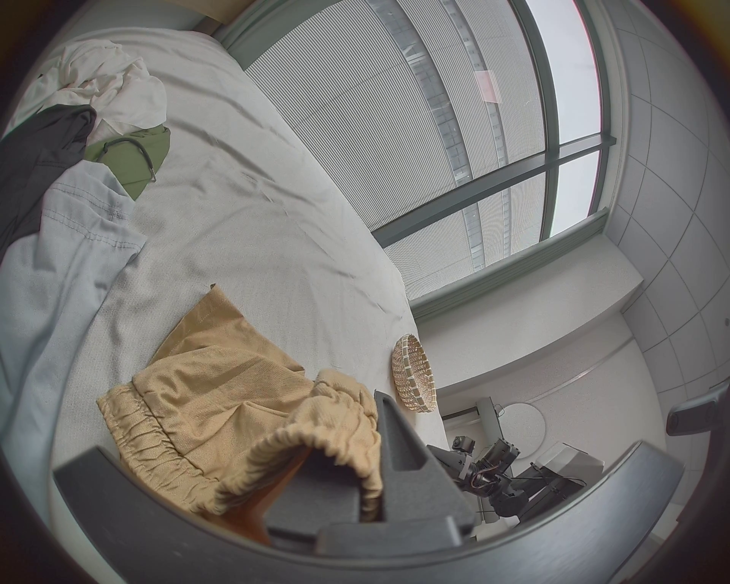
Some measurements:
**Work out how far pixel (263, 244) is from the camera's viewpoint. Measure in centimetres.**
32.7 centimetres

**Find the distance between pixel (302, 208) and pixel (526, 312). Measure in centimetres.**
217.7 centimetres

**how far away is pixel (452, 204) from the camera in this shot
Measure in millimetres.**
1254 millimetres

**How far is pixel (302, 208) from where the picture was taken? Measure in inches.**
19.8 inches

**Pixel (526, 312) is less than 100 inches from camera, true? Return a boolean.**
True

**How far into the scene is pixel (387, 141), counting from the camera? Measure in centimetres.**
99.6 centimetres

